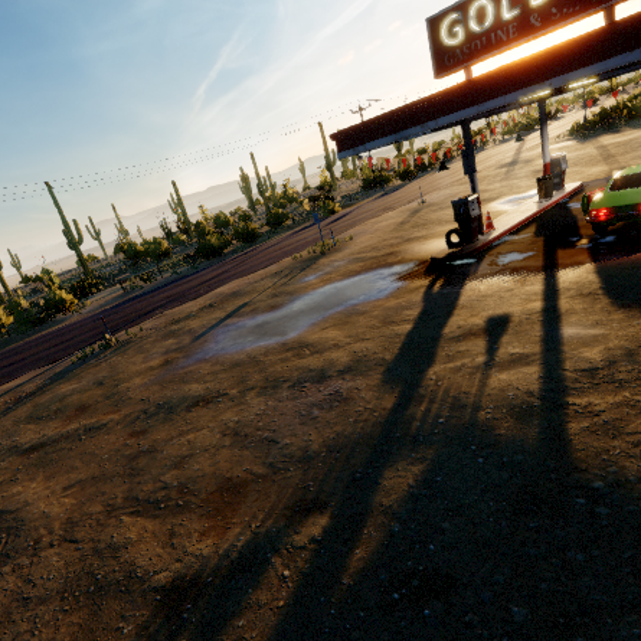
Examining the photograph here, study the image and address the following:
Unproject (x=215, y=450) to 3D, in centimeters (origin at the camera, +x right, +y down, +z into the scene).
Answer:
(-187, 231, 788)

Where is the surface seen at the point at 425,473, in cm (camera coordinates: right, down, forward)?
(136, 199, 584)

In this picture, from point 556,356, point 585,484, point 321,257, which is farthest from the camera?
point 321,257

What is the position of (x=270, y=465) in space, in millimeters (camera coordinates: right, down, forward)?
(-797, 2300, 6991)

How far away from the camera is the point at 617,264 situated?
11159 millimetres

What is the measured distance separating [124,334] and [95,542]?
521 inches

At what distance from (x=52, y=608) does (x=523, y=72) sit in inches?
535

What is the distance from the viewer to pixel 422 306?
479 inches

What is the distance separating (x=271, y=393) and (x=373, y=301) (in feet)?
17.7

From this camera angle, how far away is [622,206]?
1280cm

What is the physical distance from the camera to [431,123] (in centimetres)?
1328

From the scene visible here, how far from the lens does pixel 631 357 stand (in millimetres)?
7173

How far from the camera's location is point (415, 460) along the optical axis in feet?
20.2

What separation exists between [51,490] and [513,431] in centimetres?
800

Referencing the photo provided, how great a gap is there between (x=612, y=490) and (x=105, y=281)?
41.1 metres

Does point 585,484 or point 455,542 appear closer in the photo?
point 455,542

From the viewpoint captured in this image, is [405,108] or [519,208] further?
[519,208]

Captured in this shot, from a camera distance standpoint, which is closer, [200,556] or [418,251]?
[200,556]

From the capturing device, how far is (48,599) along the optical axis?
5.38 m

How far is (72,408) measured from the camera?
12023 mm

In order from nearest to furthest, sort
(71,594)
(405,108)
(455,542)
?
1. (455,542)
2. (71,594)
3. (405,108)

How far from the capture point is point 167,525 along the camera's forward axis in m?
6.25

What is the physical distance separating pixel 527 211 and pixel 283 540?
58.9ft
